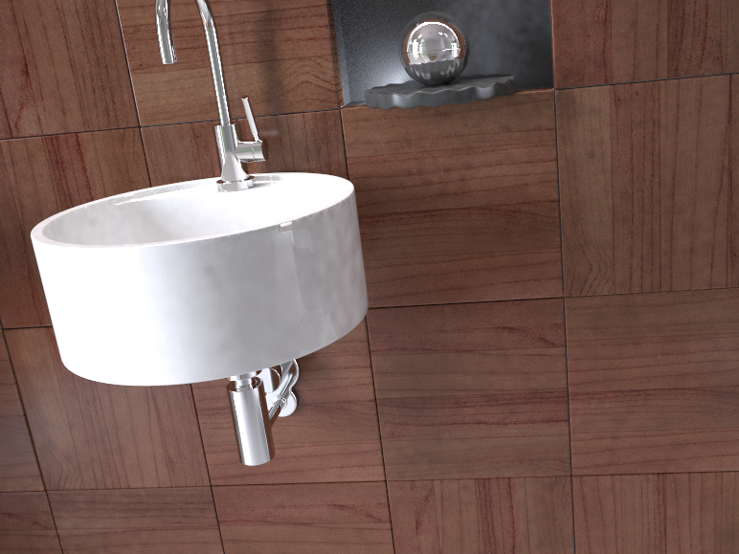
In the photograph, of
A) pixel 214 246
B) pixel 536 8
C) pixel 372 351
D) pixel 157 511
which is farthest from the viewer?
pixel 157 511

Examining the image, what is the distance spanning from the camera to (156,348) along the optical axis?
97cm

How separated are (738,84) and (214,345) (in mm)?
801

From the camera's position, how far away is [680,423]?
1.34 m

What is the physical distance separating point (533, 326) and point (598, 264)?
141 millimetres

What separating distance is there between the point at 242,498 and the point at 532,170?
0.77 m

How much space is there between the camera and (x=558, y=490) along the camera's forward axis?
141 cm

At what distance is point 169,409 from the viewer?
1.48m

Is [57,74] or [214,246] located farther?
[57,74]

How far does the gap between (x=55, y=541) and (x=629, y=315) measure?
1.12 meters

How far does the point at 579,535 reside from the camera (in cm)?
143

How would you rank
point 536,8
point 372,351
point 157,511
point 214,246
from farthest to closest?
point 157,511 > point 372,351 > point 536,8 > point 214,246

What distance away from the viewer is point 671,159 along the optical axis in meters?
1.22

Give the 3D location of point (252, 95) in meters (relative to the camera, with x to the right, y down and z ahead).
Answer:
(-0.18, -0.27, 1.29)

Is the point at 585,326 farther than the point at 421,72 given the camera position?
Yes

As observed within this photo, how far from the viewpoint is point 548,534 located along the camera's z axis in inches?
56.7

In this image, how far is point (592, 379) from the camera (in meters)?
1.34

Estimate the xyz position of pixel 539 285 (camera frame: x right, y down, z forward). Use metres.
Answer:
(0.26, 0.01, 1.31)

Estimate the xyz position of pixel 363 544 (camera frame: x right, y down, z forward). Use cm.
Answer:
(-1, 48, 150)

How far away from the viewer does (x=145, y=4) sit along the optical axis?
1.27 meters

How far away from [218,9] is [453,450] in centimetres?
79

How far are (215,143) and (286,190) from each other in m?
0.13
